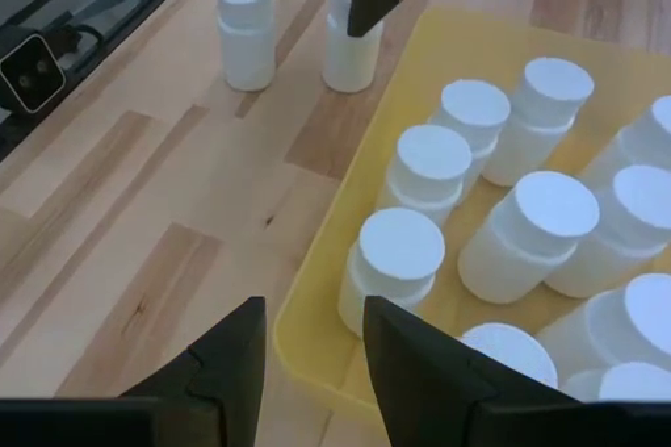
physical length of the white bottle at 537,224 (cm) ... 7.5
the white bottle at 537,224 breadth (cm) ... 3.8
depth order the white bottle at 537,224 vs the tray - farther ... tray
